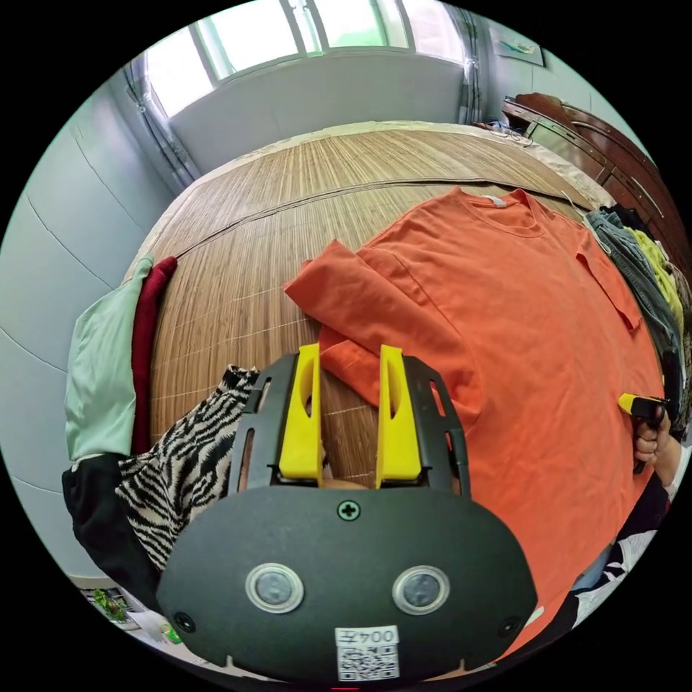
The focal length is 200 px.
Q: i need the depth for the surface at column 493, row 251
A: The surface at column 493, row 251 sits about 9 in away.
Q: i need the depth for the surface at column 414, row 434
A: The surface at column 414, row 434 sits about 3 in away.
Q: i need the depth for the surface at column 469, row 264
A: The surface at column 469, row 264 sits about 9 in away.
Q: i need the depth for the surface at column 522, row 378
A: The surface at column 522, row 378 sits about 7 in away.
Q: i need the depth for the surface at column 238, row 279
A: The surface at column 238, row 279 sits about 11 in away.
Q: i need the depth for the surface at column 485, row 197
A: The surface at column 485, row 197 sits about 12 in away.
